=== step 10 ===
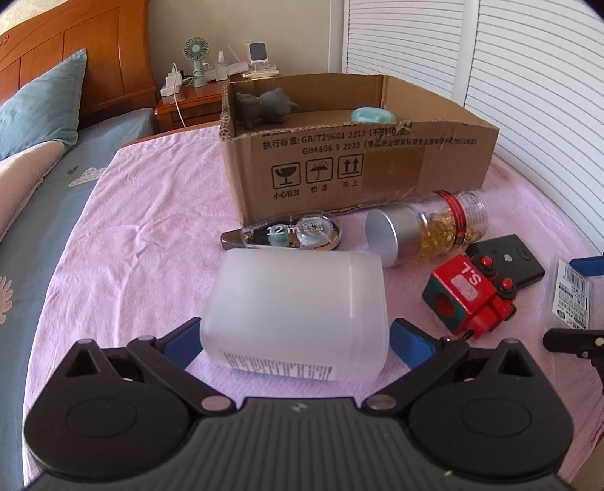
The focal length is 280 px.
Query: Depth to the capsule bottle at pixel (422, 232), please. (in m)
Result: Approximately 0.165 m.
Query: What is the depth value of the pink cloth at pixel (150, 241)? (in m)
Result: Approximately 0.213 m.
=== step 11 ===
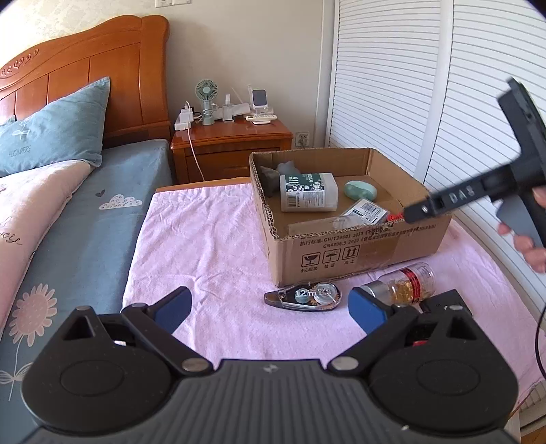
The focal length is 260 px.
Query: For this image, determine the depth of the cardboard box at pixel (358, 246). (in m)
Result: Approximately 0.274 m.
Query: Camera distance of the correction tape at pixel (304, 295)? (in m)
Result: Approximately 0.272 m.
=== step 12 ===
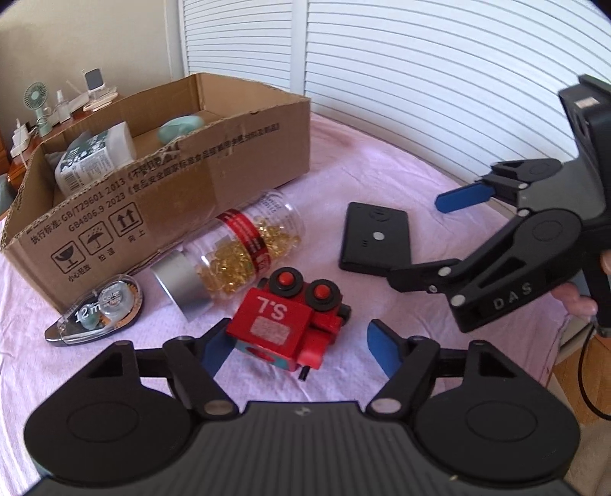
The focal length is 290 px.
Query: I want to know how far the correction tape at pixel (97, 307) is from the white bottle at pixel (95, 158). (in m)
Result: Approximately 0.145 m.
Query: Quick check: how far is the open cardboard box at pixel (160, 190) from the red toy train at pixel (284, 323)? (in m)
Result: Approximately 0.117 m.
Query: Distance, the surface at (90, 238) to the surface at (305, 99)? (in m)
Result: Approximately 0.189 m.
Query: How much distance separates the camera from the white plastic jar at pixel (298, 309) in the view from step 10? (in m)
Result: Approximately 0.120 m.
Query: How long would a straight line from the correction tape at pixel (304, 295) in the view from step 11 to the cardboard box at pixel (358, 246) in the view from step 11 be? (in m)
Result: Approximately 0.082 m.
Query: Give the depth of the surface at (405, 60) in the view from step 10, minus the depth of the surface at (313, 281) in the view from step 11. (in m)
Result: 0.424 m.
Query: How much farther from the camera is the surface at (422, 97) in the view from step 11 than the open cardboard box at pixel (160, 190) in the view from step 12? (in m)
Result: 0.460 m.
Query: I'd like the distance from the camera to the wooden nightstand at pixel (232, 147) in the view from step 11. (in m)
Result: Approximately 0.933 m.
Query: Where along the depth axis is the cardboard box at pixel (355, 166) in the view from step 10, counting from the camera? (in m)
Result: Approximately 0.200 m.
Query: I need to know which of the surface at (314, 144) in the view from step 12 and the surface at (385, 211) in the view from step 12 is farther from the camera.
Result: The surface at (314, 144) in the view from step 12.
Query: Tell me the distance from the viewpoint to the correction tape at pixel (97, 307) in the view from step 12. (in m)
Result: Approximately 0.153 m.
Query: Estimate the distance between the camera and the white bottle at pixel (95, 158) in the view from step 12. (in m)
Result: Approximately 0.201 m.
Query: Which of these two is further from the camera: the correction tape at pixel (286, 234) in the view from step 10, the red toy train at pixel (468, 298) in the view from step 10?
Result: The correction tape.
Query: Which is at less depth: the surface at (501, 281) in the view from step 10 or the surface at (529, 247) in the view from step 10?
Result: The surface at (501, 281) in the view from step 10.
